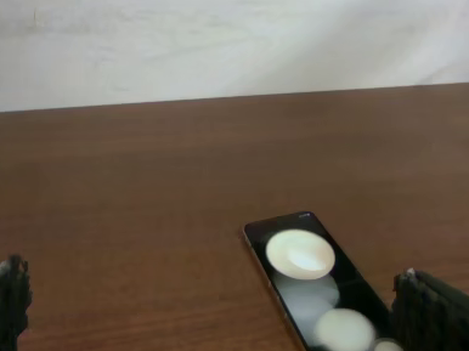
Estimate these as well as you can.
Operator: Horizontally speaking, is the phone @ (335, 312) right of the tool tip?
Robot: Yes.
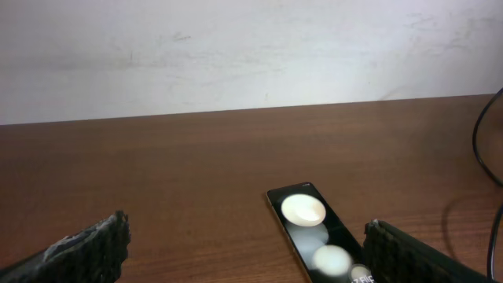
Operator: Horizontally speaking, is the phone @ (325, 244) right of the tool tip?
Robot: Yes.
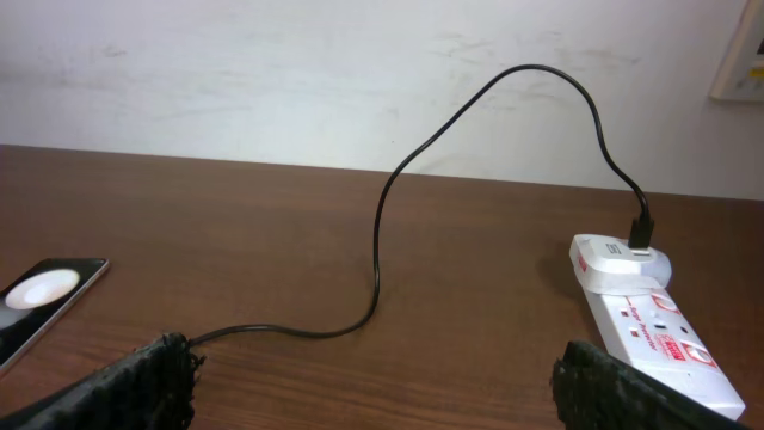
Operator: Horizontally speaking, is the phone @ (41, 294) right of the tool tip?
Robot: No.
